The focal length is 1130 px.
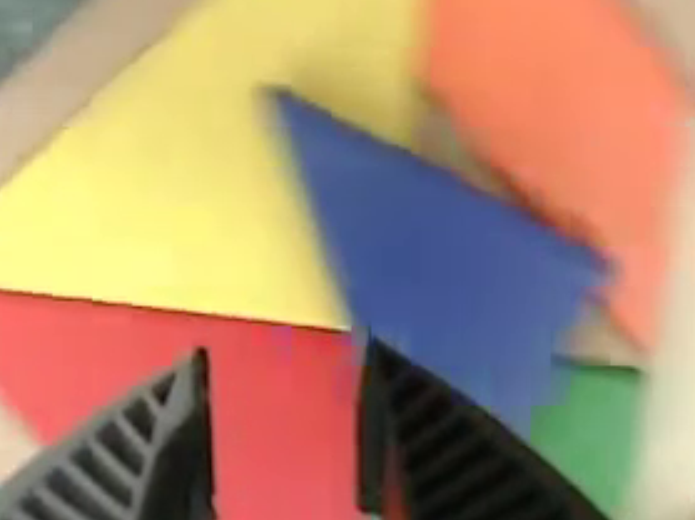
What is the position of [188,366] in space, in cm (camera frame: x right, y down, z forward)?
(-1.6, 1.1, 11.6)

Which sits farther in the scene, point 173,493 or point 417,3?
point 417,3

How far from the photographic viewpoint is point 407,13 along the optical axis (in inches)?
5.47

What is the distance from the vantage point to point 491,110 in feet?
0.465

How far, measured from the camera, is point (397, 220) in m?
0.142

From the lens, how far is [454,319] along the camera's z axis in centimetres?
14.5

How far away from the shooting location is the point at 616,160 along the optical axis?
0.143 meters

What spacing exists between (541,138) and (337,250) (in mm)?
29

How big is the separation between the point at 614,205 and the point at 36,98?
7.5 centimetres

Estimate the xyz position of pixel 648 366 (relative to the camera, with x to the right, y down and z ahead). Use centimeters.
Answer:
(4.0, 1.4, 15.2)

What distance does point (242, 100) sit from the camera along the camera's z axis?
142mm

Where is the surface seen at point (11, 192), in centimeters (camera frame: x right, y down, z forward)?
(-4.4, -0.9, 14.5)

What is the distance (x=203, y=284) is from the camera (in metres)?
0.147

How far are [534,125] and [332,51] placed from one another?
27 mm

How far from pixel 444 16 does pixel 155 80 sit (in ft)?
0.122

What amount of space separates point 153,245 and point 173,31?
28 mm

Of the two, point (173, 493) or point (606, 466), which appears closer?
point (173, 493)

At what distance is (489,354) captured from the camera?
5.77 inches

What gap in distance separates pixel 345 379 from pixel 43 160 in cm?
4.8

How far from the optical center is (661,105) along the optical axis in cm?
14.2

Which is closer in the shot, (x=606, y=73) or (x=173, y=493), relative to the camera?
(x=173, y=493)
